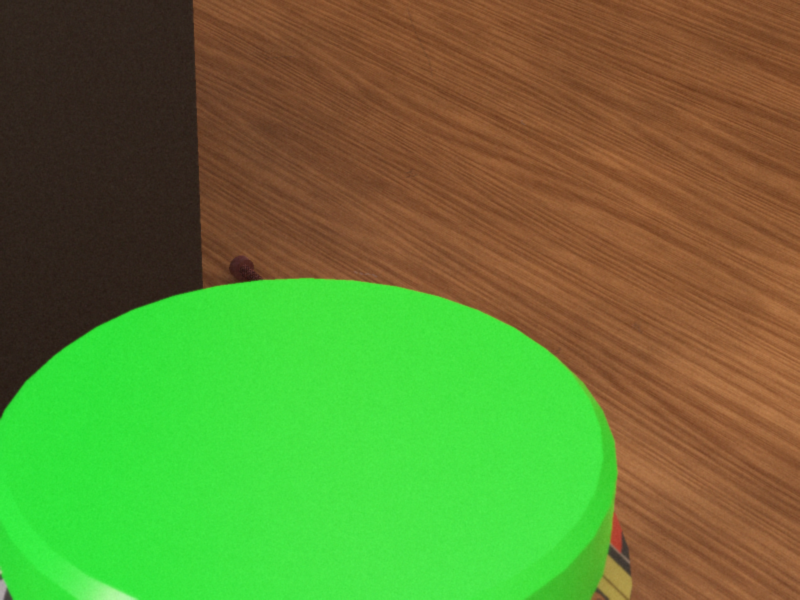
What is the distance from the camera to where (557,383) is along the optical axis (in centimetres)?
24.5

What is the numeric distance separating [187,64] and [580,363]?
12.7 cm

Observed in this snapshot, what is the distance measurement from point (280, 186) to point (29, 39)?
0.618 ft

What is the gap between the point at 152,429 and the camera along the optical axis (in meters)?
0.233

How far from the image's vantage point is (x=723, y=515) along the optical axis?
377 mm

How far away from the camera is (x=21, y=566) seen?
0.709 feet

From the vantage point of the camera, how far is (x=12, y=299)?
33.2 cm

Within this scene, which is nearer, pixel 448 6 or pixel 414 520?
pixel 414 520

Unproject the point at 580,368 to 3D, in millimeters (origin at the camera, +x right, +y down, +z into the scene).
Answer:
(42, 16, 424)

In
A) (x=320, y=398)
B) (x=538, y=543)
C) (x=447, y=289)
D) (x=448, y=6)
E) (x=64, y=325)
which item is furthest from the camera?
(x=448, y=6)

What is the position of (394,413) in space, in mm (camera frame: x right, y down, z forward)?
(-1, 15, 238)

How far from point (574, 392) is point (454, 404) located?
0.017 metres

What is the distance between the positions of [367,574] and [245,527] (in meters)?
0.017

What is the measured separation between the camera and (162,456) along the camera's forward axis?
0.748 feet

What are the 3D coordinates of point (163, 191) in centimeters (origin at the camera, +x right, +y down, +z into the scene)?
(-4.7, -2.1, 35.8)

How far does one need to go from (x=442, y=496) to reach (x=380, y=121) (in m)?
0.323

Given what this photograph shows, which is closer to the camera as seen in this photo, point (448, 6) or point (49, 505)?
point (49, 505)

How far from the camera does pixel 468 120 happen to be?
0.538 meters

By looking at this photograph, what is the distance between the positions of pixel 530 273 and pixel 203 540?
10.08 inches

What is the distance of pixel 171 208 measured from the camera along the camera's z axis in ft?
1.189

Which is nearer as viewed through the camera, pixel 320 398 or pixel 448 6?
pixel 320 398

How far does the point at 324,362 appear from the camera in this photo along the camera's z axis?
0.248 meters

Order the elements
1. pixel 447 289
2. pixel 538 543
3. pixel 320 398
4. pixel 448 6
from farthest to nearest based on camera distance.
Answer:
pixel 448 6, pixel 447 289, pixel 320 398, pixel 538 543
